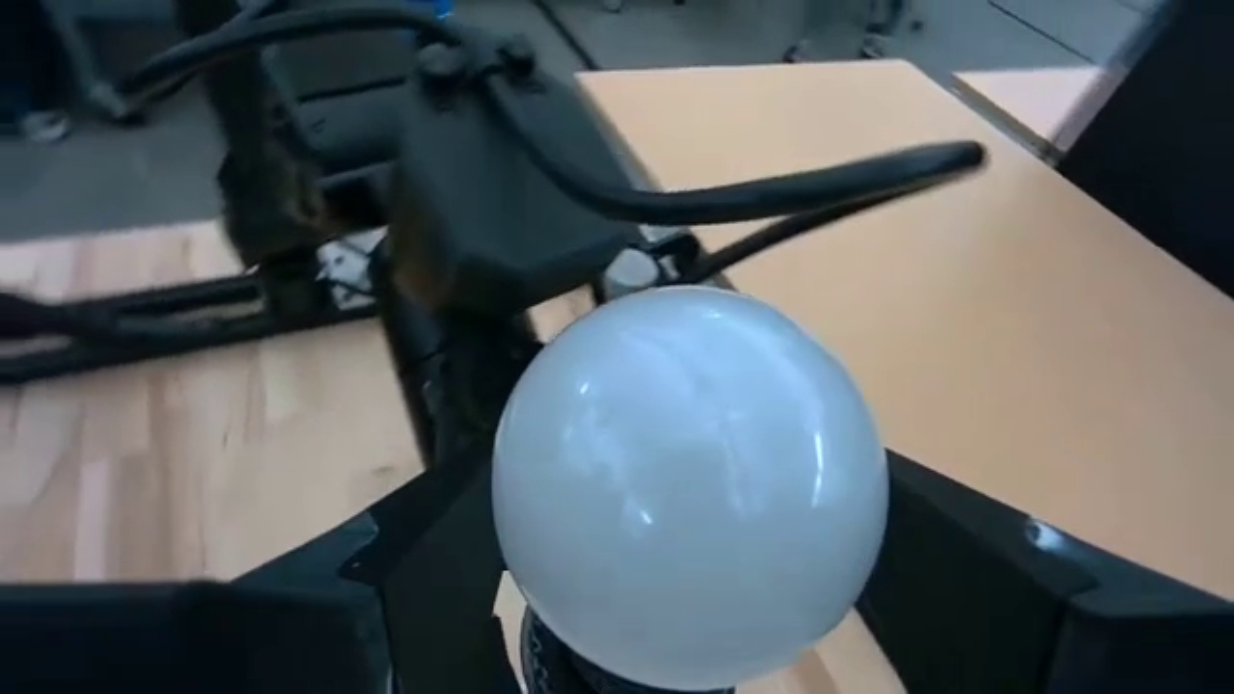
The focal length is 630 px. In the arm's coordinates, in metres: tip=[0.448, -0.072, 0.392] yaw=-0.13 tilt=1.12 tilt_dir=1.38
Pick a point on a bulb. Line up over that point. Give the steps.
Bulb: pixel (689, 480)
Going straight down, the gripper lands at: (681, 456)
Gap right in the picture ≈ -0.005 m
Gap up in the picture ≈ -0.019 m
Picture right, in the arm's axes = (cos(yaw), sin(yaw)) = (cos(-0.13), sin(-0.13)) = (0.992, -0.130)
Picture up, in the arm's axes = (-sin(yaw), cos(yaw)) = (0.130, 0.992)
Move = gap right × picture right + gap up × picture up = -0.005 × (0.992, -0.130) + (-0.019) × (0.130, 0.992) = (-0.007, -0.018) m
Goal = tip + move = (0.448, -0.072) + (-0.007, -0.018) = (0.441, -0.090) m
Length of the move = √((-0.007)² + (-0.018)²) = 0.019 m
Lined up to begin with (within 0.02 m)? 0.019 < 0.02, so yes
